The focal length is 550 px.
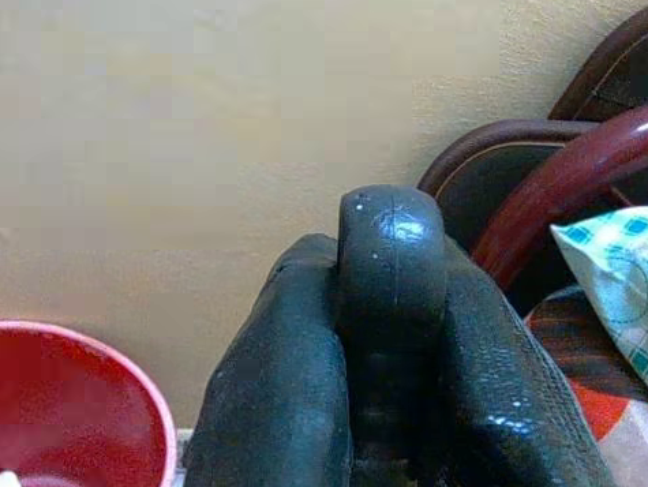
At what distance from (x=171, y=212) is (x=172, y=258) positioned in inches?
2.45

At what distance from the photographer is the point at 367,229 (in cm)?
6.8

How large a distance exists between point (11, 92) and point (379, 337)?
0.492m

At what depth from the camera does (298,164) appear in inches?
20.99

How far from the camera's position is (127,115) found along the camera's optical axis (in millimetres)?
480

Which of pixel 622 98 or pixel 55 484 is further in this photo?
pixel 55 484

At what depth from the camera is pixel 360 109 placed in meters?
0.504

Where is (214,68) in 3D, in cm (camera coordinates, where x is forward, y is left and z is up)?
(46.2, 9.2, 14.8)

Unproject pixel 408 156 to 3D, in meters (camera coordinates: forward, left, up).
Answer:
(0.543, -0.084, 0.087)

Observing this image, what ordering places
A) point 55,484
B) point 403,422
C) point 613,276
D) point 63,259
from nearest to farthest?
point 403,422
point 613,276
point 63,259
point 55,484

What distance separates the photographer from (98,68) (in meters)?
0.451

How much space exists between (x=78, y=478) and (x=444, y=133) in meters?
0.625

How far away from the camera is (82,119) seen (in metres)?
0.479

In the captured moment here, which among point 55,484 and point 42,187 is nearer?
point 42,187

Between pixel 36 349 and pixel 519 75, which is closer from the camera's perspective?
pixel 519 75

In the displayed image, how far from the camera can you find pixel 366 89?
0.492 metres

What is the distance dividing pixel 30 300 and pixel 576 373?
54.7 centimetres

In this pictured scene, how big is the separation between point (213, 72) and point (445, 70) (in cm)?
20.5

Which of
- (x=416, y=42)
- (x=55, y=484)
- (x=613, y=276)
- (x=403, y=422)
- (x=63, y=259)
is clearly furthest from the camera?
(x=55, y=484)

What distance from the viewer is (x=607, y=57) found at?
0.485 m

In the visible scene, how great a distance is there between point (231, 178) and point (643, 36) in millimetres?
390

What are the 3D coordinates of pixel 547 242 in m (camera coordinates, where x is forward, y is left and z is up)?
(0.455, -0.185, 0.002)

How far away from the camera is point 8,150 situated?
490 mm
